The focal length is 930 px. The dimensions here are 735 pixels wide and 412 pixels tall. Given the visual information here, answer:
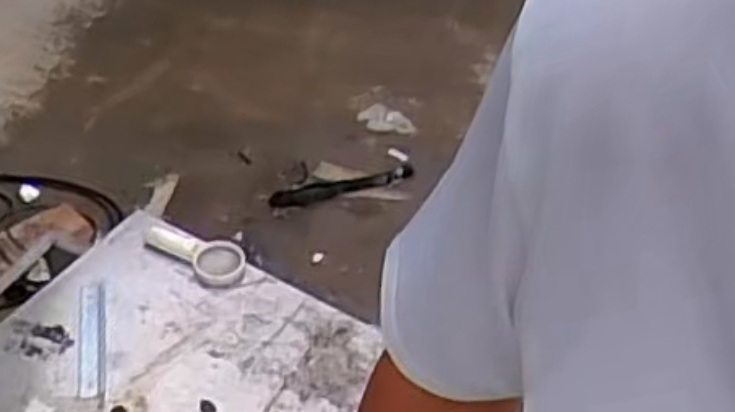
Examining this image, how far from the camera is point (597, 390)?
279 millimetres

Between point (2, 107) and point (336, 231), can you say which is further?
point (2, 107)

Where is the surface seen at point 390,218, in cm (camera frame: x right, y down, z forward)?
(5.8, 3.1, 239.0)

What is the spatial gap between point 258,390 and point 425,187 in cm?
132.6

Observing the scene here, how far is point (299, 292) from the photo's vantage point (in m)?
1.315

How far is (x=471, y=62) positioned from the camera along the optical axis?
285.7cm

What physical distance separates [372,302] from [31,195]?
3.046 feet

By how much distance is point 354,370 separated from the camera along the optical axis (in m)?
1.229

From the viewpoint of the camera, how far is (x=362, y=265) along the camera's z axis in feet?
7.332

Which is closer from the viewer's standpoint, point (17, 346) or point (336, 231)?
point (17, 346)

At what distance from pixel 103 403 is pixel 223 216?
1.424 m

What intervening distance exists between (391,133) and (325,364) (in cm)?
145.5

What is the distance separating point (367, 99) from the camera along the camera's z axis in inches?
112.95

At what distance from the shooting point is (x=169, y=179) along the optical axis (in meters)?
2.525

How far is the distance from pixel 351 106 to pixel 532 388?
2.613m

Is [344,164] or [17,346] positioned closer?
[17,346]

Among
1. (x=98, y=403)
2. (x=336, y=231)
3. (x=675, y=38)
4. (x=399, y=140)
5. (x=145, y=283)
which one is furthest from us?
(x=399, y=140)

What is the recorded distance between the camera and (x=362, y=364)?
4.068 feet

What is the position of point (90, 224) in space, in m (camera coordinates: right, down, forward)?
(-0.668, 0.045, 2.269)

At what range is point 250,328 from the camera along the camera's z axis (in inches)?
50.03

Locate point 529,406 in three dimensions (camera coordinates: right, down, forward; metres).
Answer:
(0.054, 0.067, 0.309)

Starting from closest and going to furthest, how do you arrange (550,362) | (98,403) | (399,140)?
1. (550,362)
2. (98,403)
3. (399,140)

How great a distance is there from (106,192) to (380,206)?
70.8 cm
